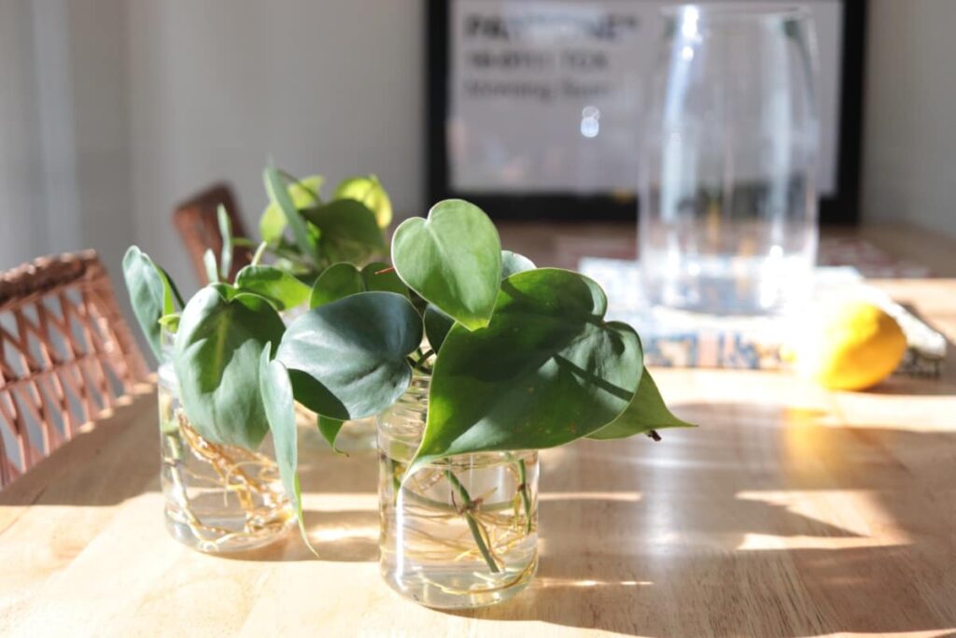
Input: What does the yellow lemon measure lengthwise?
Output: Roughly 7.7 cm at its longest.
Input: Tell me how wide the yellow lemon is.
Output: It measures about 5.4 cm.
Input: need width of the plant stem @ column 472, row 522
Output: roughly 0.4 cm
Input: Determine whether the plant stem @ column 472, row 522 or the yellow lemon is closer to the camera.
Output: The plant stem sits closer.
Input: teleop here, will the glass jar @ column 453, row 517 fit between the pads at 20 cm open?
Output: yes
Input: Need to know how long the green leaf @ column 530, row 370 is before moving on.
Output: Roughly 10.1 cm at its longest.
